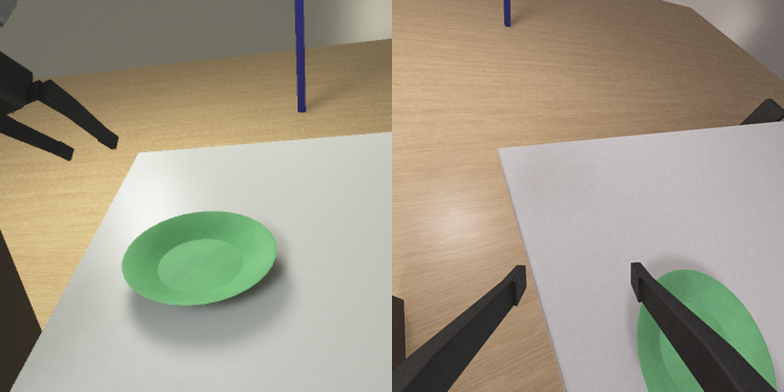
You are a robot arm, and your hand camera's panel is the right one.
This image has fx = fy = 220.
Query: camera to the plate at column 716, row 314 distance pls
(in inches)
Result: 11.6 in
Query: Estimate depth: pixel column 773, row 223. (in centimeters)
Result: 43.9 cm
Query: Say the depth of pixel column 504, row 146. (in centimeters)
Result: 128.5 cm
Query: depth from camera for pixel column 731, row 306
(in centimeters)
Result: 29.6 cm
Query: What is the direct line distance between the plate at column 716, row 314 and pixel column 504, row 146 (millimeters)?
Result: 1270 mm
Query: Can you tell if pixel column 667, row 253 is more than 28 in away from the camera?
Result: No
